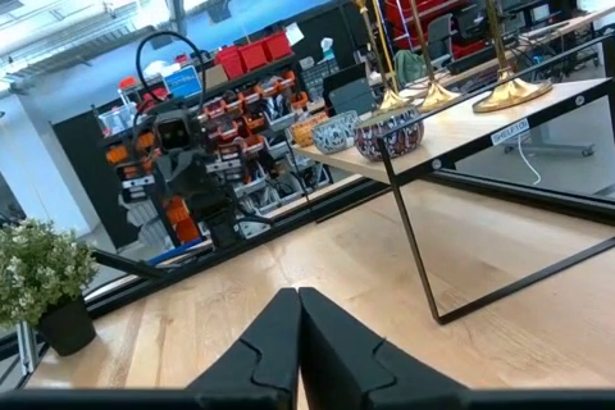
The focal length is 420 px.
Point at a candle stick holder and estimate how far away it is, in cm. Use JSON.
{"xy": [516, 91], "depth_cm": 38.1}
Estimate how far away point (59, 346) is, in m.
0.650
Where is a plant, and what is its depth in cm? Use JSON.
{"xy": [30, 269], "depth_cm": 57.5}
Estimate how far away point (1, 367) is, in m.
0.733
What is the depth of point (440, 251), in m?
0.494
